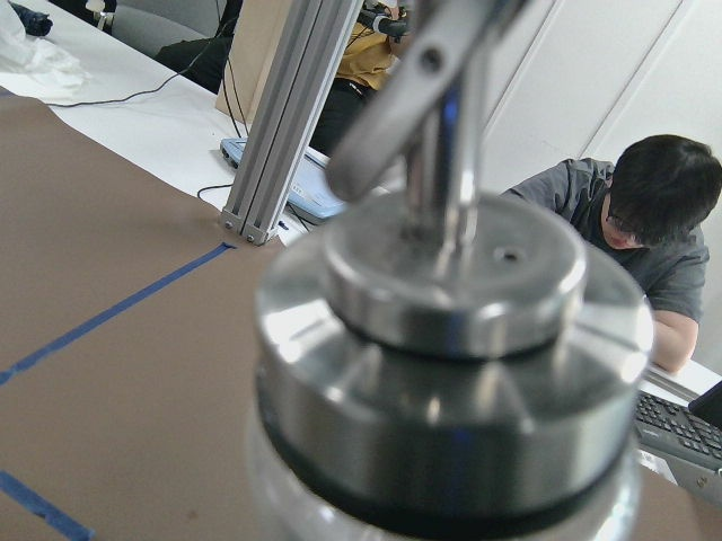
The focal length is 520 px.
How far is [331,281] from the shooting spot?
0.139 metres

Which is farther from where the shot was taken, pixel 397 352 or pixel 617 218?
pixel 617 218

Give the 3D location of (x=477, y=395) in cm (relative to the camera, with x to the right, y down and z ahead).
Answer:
(2.8, 3.0, 12.5)

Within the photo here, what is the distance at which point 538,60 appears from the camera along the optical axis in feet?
7.182

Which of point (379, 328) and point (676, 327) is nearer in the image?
point (379, 328)

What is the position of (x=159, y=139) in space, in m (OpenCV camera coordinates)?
(-0.399, -0.256, 1.028)

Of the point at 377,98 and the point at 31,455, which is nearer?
the point at 377,98

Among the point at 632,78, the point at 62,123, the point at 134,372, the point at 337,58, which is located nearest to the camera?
the point at 134,372

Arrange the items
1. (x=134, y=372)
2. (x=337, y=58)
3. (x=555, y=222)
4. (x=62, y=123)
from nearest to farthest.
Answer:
(x=555, y=222), (x=134, y=372), (x=337, y=58), (x=62, y=123)

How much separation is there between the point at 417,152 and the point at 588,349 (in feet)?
0.224

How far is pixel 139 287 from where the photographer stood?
1.658 feet

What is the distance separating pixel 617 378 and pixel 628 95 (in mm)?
2350

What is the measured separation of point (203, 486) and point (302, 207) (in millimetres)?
664

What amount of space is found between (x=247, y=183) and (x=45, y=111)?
1.112 ft

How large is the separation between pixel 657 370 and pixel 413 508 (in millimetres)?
1124

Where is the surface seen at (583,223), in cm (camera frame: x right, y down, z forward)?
(53.4, -10.9, 125.9)

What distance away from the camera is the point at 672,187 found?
1.038 meters

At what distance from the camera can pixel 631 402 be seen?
0.137 meters

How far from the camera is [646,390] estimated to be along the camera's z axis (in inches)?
38.15

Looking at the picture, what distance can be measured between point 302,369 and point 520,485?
5.9 cm

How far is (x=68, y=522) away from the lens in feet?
1.024

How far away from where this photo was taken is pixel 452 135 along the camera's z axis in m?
0.130

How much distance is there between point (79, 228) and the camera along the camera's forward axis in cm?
54.2
